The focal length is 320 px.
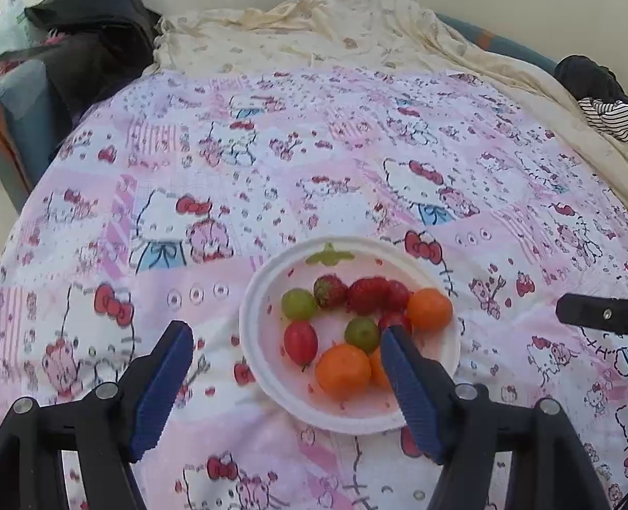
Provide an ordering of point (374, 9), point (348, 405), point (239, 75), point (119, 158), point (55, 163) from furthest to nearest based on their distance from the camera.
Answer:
point (374, 9) → point (239, 75) → point (119, 158) → point (55, 163) → point (348, 405)

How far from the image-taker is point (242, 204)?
1.180 feet

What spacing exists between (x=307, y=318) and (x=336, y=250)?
0.085 metres

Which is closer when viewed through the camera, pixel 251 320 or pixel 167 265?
pixel 251 320

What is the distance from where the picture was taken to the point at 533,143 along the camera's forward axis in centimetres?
58.4

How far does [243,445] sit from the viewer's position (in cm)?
19.4

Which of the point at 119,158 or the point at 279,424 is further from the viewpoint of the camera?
the point at 119,158

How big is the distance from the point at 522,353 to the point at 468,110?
0.604 m

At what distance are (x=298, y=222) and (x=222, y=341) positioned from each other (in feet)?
0.510

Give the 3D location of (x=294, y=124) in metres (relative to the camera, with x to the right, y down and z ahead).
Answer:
(-0.030, -0.218, 0.497)

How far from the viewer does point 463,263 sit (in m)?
0.330

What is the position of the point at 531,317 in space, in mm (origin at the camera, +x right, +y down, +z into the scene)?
(249, 72, 293)

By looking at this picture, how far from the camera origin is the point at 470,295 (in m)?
0.311

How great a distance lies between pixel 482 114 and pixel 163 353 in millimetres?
802

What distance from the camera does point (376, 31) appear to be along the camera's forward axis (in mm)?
1070

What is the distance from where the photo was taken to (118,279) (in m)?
0.255

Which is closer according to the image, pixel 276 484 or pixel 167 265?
pixel 276 484

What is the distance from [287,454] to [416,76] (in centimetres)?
96.5

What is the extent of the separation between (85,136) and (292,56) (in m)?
0.720

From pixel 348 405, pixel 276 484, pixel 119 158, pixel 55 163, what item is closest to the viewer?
pixel 276 484

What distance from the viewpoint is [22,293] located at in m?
0.211

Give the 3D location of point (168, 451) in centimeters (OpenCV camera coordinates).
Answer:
(-10.0, 14.2, 17.7)

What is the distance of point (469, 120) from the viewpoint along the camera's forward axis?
1.934 feet
